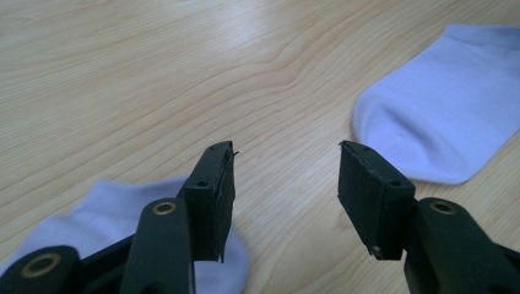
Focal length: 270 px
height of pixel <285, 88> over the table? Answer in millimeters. 0 millimetres
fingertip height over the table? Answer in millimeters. 41 millimetres
